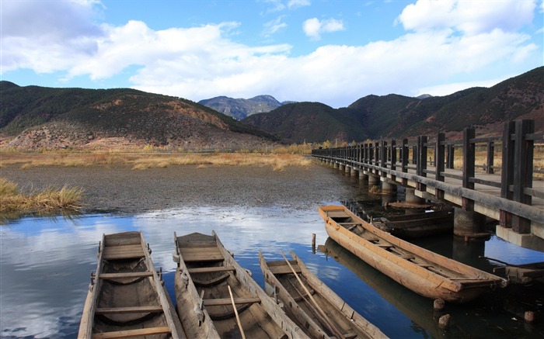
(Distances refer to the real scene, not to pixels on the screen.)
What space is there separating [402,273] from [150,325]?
4.70 metres

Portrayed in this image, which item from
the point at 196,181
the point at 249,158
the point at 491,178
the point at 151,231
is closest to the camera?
the point at 491,178

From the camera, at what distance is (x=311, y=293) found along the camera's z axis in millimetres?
6879

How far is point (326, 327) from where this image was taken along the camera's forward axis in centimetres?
586

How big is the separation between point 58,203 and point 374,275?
14243 mm

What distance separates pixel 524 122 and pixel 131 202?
16646mm

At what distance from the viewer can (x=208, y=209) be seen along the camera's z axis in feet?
57.2

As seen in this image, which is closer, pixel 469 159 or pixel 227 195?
pixel 469 159

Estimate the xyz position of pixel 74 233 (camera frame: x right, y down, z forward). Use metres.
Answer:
(-6.26, 2.04, 13.27)

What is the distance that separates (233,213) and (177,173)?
1805cm

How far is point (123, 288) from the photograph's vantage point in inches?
299

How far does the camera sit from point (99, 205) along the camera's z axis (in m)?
18.6

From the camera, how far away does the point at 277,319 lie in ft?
18.1

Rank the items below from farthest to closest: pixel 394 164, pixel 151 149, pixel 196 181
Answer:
pixel 151 149
pixel 196 181
pixel 394 164

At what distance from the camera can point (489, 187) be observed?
9.65m

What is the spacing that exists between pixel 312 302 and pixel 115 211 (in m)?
12.5

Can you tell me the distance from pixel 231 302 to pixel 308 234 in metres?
7.15

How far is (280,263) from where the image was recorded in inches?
318

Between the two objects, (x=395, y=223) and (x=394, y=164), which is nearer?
(x=395, y=223)

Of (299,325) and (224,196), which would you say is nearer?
(299,325)

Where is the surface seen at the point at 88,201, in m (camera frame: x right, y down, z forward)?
(-8.56, 1.49, 19.62)

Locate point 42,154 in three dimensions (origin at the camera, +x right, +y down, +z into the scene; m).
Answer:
(-32.97, -2.12, 60.25)

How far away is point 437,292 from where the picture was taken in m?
7.09
